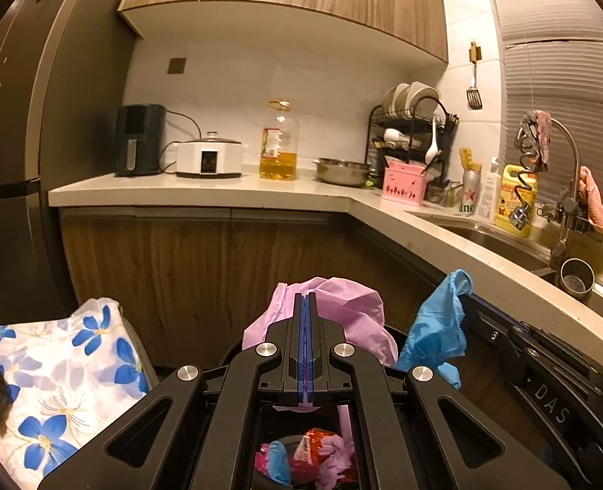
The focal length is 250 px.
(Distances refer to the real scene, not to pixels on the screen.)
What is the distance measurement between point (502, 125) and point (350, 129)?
2.562 feet

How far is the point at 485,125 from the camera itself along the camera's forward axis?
0.726 meters

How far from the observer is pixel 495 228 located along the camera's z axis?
662 millimetres

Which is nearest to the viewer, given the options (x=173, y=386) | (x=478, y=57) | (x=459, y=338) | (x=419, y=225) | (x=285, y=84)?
(x=173, y=386)

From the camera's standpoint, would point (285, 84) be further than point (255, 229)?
Yes

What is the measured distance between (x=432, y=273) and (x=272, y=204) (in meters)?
0.446

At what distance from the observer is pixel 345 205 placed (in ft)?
2.369

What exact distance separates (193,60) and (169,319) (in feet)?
3.804

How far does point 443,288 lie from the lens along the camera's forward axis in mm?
124

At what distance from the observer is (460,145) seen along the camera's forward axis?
2.891 feet

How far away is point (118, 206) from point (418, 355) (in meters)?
0.764

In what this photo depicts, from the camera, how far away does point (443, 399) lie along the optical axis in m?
0.055

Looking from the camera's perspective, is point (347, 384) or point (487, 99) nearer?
point (347, 384)

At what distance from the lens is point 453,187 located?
0.907m

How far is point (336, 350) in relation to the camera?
8.1 centimetres

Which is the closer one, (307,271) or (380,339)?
(380,339)

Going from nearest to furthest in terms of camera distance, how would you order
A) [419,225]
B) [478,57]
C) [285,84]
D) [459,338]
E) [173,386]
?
1. [173,386]
2. [459,338]
3. [419,225]
4. [478,57]
5. [285,84]

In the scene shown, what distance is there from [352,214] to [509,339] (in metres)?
0.627

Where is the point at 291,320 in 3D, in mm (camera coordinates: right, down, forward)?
(-4, 32, 103)

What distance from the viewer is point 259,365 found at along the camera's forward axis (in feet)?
0.240

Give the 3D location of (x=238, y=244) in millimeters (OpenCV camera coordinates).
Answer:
(-181, 0, 709)

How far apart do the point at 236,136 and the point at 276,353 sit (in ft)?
3.888

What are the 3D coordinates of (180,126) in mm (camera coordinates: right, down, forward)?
(-576, -554, 989)
